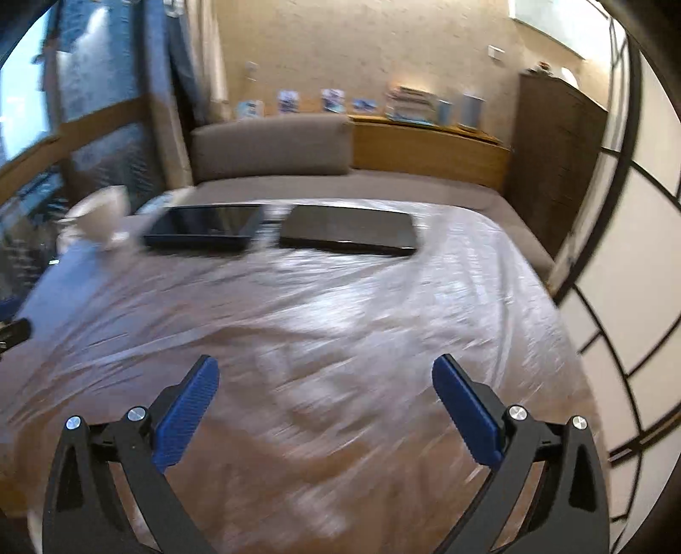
Is pixel (280, 173) in excess of 64cm from the lens? True or false?
=> true
What's the z-distance of pixel (398, 107) from the camera in cm? A rough figure will do.
=> 120cm
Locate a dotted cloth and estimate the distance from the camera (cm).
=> I can't spot any dotted cloth.
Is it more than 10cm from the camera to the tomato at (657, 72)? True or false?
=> I can't spot any tomato.
Locate the table and estimate the distance from the camera (cm).
=> (298, 307), 19cm
